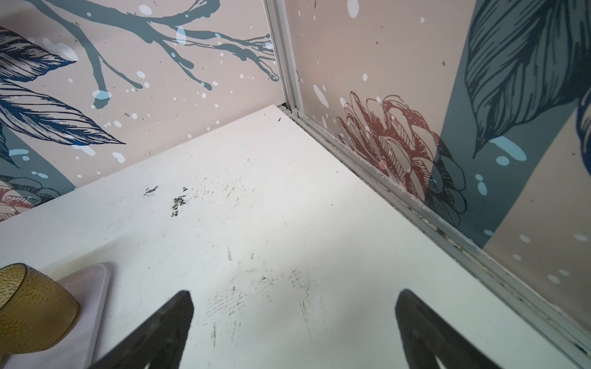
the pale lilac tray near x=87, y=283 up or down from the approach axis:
down
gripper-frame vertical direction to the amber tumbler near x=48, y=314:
down
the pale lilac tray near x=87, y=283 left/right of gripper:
left
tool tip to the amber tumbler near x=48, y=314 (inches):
12
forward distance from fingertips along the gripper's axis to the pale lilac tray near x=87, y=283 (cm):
14
